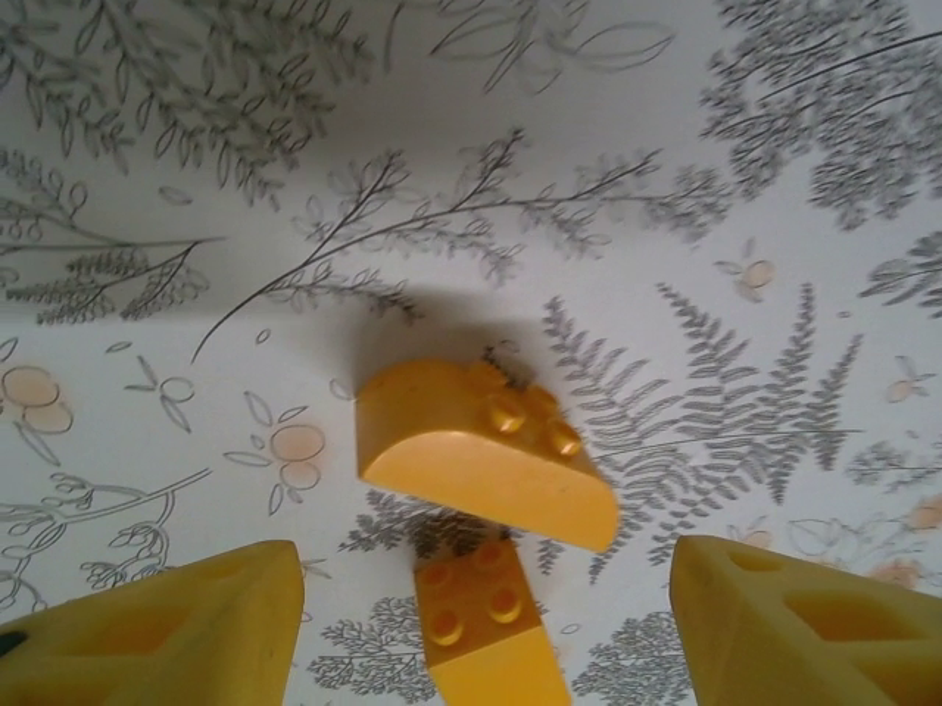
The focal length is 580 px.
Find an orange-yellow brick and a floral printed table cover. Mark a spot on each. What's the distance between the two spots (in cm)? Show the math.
Orange-yellow brick: at (489, 650), depth ≈ 14.4 cm
Floral printed table cover: at (663, 209), depth ≈ 13.6 cm
Gap across the image ≈ 11.7 cm
Depth gap = 14.4 - 13.6 = 0.8 cm
Distance = √(gap across the image² + depth gap²) = √(11.7² + 0.8²) = 11.7 cm
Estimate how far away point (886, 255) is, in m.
0.155
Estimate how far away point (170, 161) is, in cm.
11.1
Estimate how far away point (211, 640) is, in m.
0.065
